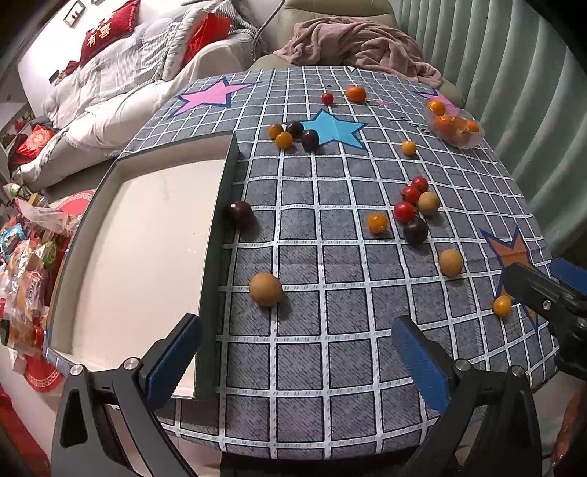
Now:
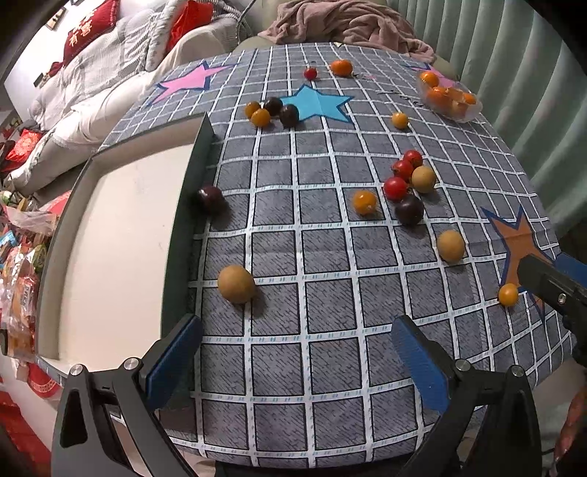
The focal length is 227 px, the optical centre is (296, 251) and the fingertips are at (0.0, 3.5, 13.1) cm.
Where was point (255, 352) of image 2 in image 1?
[279, 351]
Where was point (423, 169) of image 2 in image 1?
[428, 194]
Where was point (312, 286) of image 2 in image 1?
[332, 294]
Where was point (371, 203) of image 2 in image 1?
[383, 224]
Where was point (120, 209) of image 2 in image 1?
[146, 215]
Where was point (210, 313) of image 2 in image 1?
[238, 315]
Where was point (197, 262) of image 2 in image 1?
[227, 269]
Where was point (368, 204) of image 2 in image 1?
[380, 224]
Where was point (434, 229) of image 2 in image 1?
[437, 248]
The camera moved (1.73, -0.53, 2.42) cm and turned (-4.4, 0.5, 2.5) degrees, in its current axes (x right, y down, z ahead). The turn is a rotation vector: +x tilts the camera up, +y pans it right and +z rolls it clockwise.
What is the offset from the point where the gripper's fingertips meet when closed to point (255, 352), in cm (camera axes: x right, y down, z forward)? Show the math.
Same point in image 1: (279, 351)
Lens distortion: too large to triangulate
Depth by eye ≈ 14.1 cm
Right of the camera ≈ -2.8 cm
Down from the camera ≈ 6.9 cm
Offset = (right, down, depth) - fingertips = (-2.8, 6.9, 14.1) - (0.0, 3.5, 13.1) = (-2.8, 3.4, 1.0) cm
Would closing now pinch that exact spot? no
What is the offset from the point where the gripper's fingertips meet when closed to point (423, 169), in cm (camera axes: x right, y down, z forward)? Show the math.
Same point in image 1: (428, 194)
Lens distortion: too large to triangulate
Depth by eye ≈ 17.7 cm
Right of the camera ≈ 11.8 cm
Down from the camera ≈ -7.6 cm
Offset = (right, down, depth) - fingertips = (11.8, -7.6, 17.7) - (0.0, 3.5, 13.1) = (11.8, -11.1, 4.6) cm
Would closing now pinch that exact spot? no
